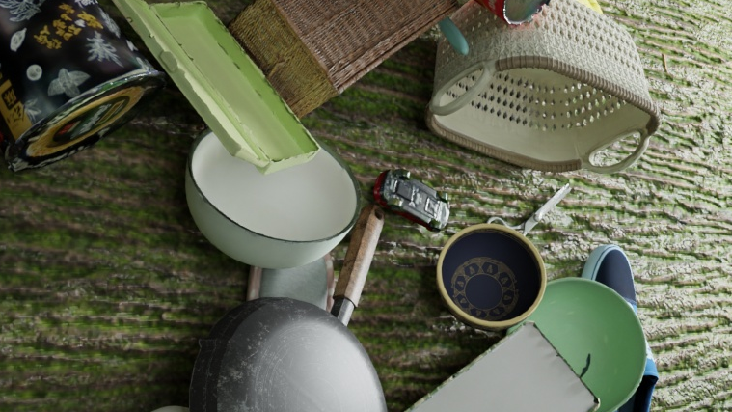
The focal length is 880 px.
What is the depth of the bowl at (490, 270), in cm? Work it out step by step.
Edge pixels: (435, 278), (546, 278)
True size: about 11.6 cm
Size in the image = 546 - 435 = 111 px
Depth = focal length * true size / size in the image = 880 * 11.6 / 111 = 92.0 cm
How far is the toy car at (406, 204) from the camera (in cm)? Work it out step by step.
Edge pixels: (375, 182), (449, 213)
True size: about 8.3 cm
Size in the image = sqrt((449 - 375)^2 + (213 - 182)^2) = 80 px
Depth = focal length * true size / size in the image = 880 * 8.3 / 80 = 91.3 cm
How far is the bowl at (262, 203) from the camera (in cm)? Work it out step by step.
Edge pixels: (186, 198), (360, 198)
True size: about 15.2 cm
Size in the image = 360 - 186 = 174 px
Depth = focal length * true size / size in the image = 880 * 15.2 / 174 = 76.9 cm
